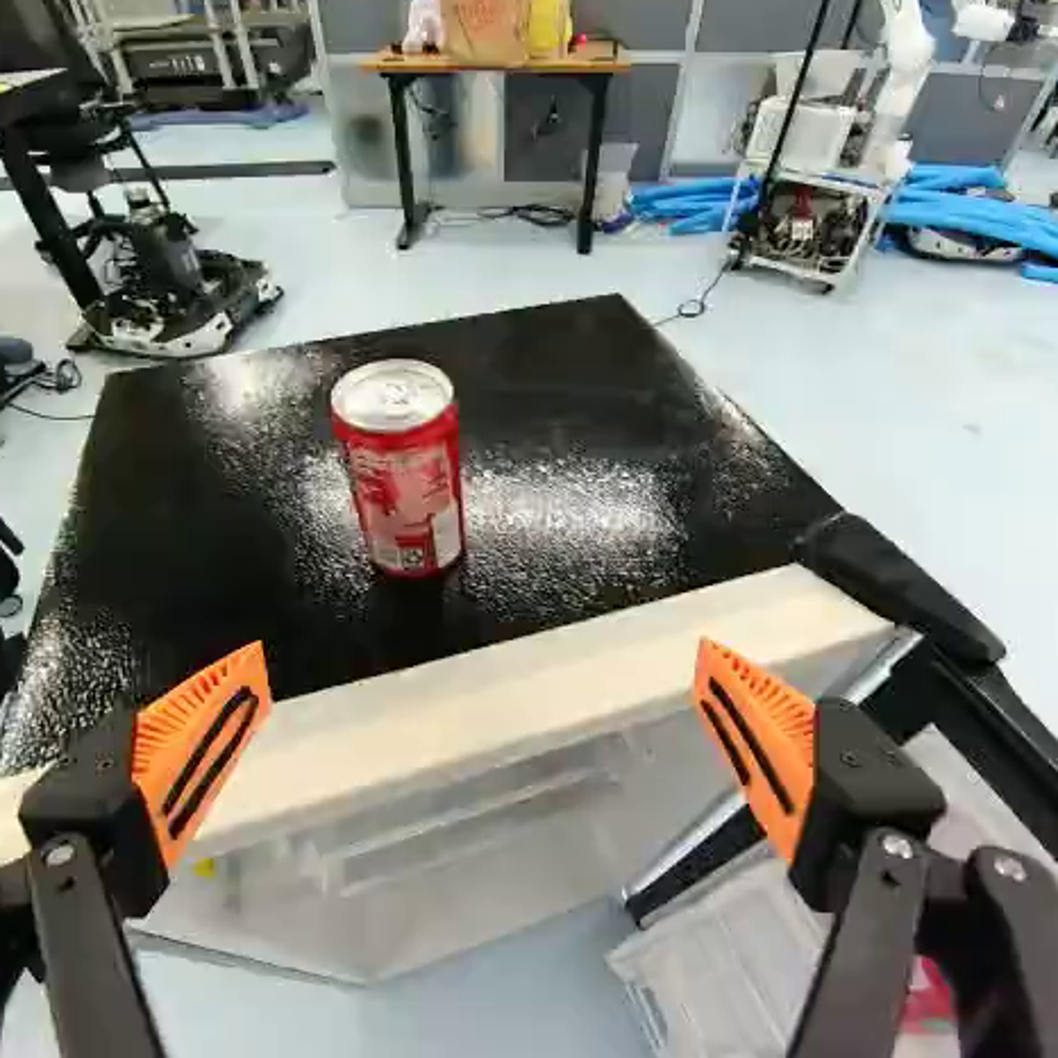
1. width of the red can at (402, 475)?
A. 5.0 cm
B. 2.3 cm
A. 5.0 cm
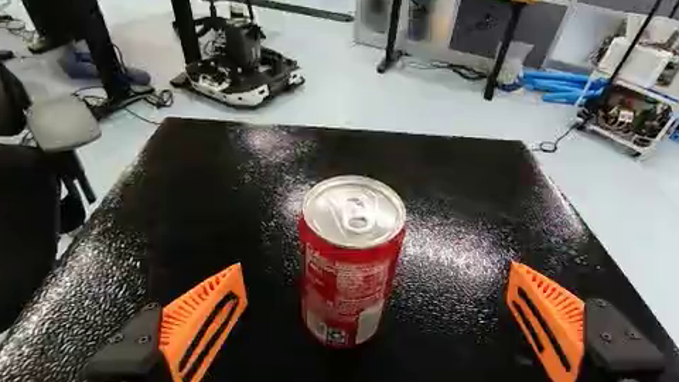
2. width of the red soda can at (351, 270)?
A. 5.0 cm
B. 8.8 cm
A. 5.0 cm
